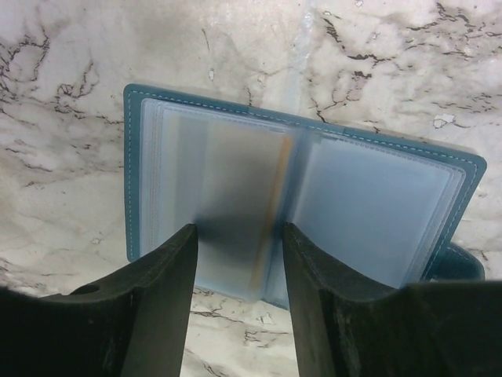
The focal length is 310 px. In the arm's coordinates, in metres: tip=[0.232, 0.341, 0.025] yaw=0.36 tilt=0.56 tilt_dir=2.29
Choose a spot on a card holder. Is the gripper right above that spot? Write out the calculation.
Card holder: pixel (234, 169)
Spot straight below the gripper: (244, 224)
Offset right in the picture ≈ -0.004 m
Offset up in the picture ≈ 0.029 m
Picture right, in the arm's axes = (cos(yaw), sin(yaw)) = (cos(0.36), sin(0.36)) = (0.936, 0.352)
Picture up, in the arm's axes = (-sin(yaw), cos(yaw)) = (-0.352, 0.936)
Move = offset right × picture right + offset up × picture up = -0.004 × (0.936, 0.352) + 0.029 × (-0.352, 0.936) = (-0.014, 0.026) m
Goal = tip + move = (0.232, 0.341) + (-0.014, 0.026) = (0.218, 0.367) m
Length of the move = √((-0.014)² + 0.026²) = 0.030 m
Lined up (within 0.02 m)? 0.030 ≥ 0.02, so no
